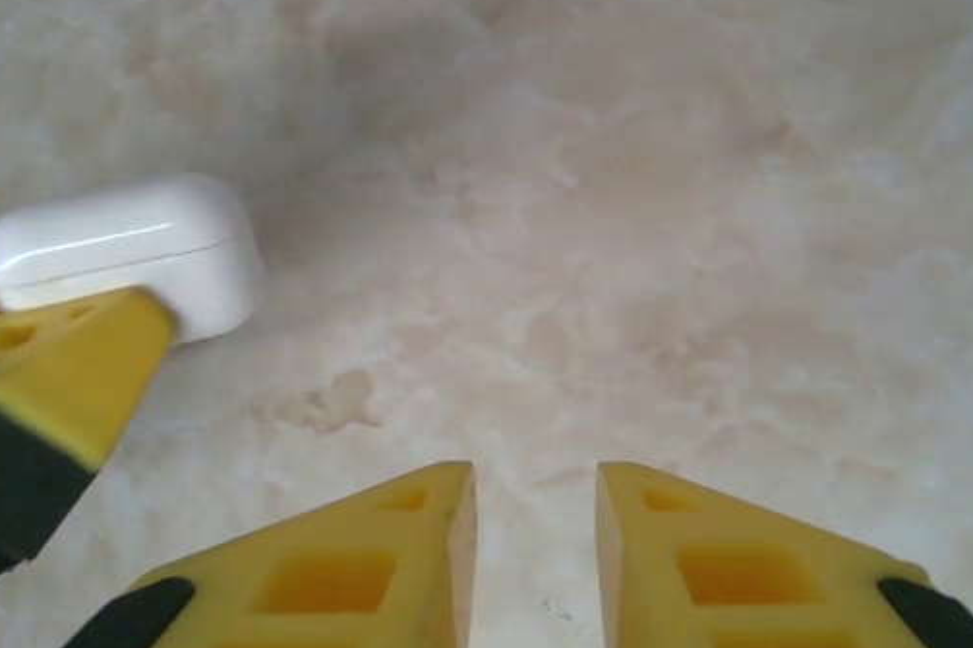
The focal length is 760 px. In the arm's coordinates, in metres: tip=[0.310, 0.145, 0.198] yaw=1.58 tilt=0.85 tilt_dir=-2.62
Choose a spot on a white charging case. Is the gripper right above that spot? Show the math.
White charging case: pixel (173, 236)
Going straight down, the gripper lands at: (806, 445)
Error right in the picture ≈ -0.111 m
Error up in the picture ≈ 0.051 m
Picture right, in the arm's axes = (cos(yaw), sin(yaw)) = (cos(1.58), sin(1.58)) = (-0.009, 1.000)
Picture up, in the arm's axes = (-sin(yaw), cos(yaw)) = (-1.000, -0.009)
Move = error right × picture right + error up × picture up = -0.111 × (-0.009, 1.000) + 0.051 × (-1.000, -0.009) = (-0.050, -0.111) m
Goal = tip + move = (0.310, 0.145) + (-0.050, -0.111) = (0.260, 0.034) m
Length of the move = √((-0.050)² + (-0.111)²) = 0.122 m
Lined up (within 0.02 m)? 0.122 ≥ 0.02, so no
